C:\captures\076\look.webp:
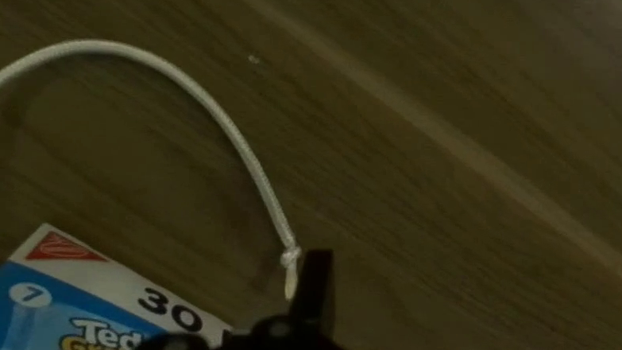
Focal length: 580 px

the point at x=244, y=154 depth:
11.4 inches
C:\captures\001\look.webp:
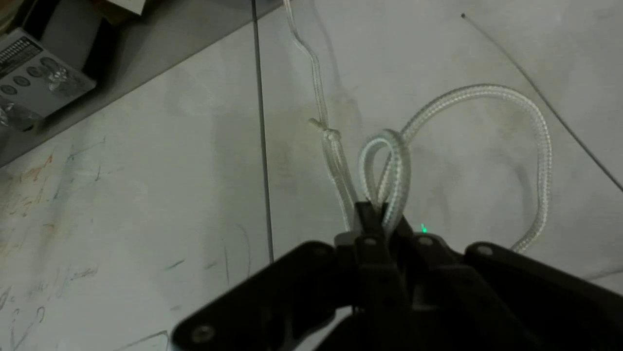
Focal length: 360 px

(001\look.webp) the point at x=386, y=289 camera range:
3.7 inches
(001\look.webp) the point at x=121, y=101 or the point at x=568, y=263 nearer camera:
the point at x=568, y=263
